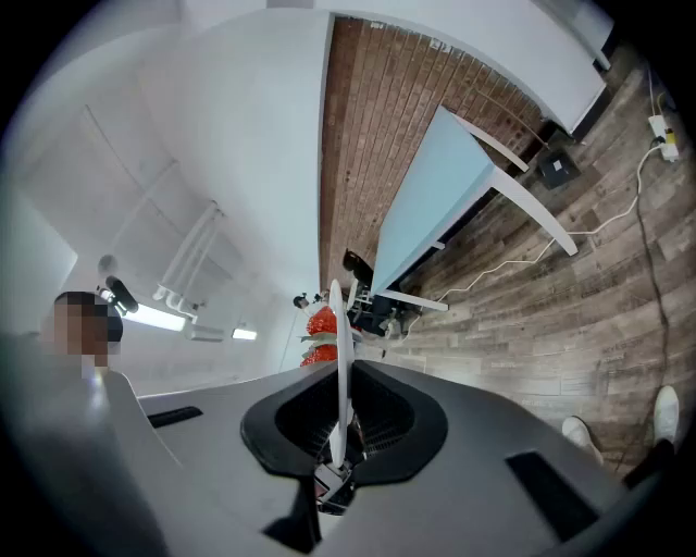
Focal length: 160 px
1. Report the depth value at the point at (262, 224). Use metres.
1.913
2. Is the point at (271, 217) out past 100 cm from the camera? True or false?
true
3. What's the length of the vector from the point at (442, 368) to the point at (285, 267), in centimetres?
288.1
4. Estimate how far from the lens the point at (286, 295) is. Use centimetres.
471.8
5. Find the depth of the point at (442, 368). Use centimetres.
122.4
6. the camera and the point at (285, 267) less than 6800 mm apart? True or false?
true
